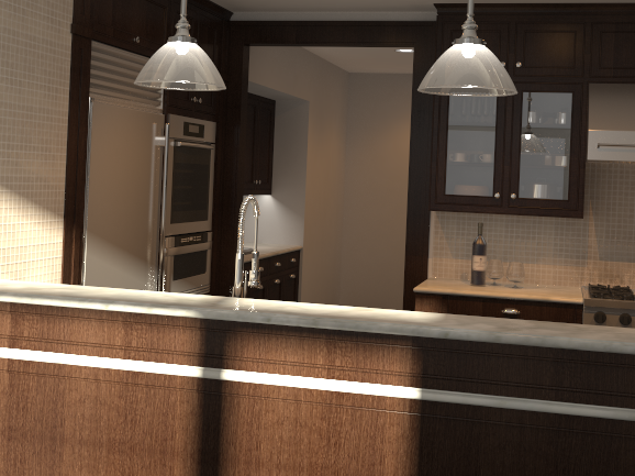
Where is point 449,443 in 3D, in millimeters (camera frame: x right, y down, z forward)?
(387, 598, 2888)

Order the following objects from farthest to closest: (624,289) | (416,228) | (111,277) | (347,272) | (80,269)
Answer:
(347,272), (416,228), (624,289), (111,277), (80,269)

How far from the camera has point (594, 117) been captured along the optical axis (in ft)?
17.7

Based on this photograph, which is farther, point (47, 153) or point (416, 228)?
point (416, 228)

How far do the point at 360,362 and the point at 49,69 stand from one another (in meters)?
2.15

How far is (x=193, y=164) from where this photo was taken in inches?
234

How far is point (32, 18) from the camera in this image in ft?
13.3

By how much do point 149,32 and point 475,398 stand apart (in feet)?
10.4

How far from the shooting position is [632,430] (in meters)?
2.75

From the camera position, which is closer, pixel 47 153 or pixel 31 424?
pixel 31 424

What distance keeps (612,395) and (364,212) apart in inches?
282

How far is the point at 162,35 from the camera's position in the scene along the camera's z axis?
5.39 metres

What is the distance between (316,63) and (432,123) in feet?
9.58

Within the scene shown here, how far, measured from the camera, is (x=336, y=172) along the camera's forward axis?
31.3ft

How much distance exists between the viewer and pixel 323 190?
905cm

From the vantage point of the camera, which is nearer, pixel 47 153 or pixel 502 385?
pixel 502 385

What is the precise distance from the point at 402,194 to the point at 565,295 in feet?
14.3

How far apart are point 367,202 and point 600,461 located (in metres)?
7.15

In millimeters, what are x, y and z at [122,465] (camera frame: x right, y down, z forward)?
(-623, 723, 3150)

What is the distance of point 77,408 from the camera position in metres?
3.18

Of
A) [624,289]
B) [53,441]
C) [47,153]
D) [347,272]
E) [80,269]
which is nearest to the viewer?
[53,441]

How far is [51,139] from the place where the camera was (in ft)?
14.1

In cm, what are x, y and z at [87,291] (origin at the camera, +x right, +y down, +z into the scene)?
(-78, 18, 330)
